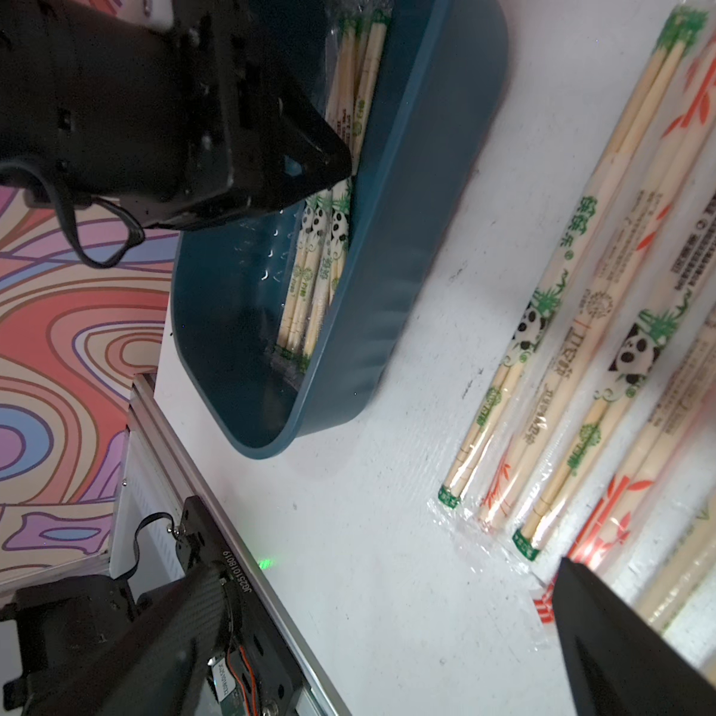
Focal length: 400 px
To aim at the dark teal storage box @ 444,53, must I shift up or down in what my camera sees?
Answer: Up.
Checking: how far is the dark teal storage box @ 444,53 from my camera right now (mm)?
Answer: 141 mm.
How far do I need to slide sideways to line up with the dark teal storage box @ 444,53 (mm)?
Answer: Right 16 mm.
